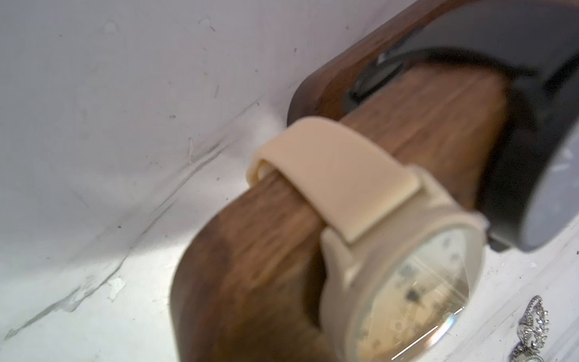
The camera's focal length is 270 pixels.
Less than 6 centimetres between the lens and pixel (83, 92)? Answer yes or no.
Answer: no
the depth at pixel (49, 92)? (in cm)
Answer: 9.1 centimetres
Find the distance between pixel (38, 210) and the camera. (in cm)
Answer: 9.7 centimetres
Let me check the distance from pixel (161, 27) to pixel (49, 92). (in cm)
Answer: 4.5 centimetres
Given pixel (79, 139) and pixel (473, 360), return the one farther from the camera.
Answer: pixel (473, 360)
